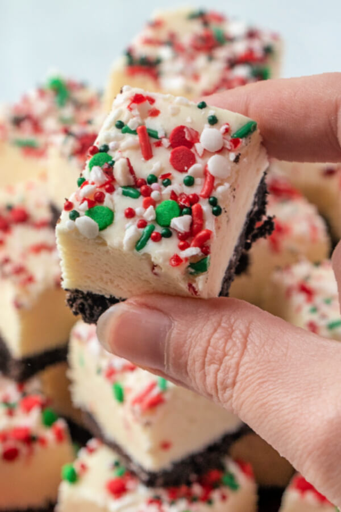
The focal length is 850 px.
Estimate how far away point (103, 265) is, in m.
0.139
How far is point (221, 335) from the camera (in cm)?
13.0
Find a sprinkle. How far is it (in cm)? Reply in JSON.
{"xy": [144, 143], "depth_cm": 13.7}
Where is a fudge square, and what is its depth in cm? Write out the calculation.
Location: (162, 202)
Opposite edges: (75, 310), (235, 114)
Apparent size = √((235 − 75)² + (310 − 114)²) = 253 px
Real size ≈ 4.1 cm
Depth = focal length × real size / apparent size = 850 × 4.1 / 253 = 13.8 cm
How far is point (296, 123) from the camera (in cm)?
15.4
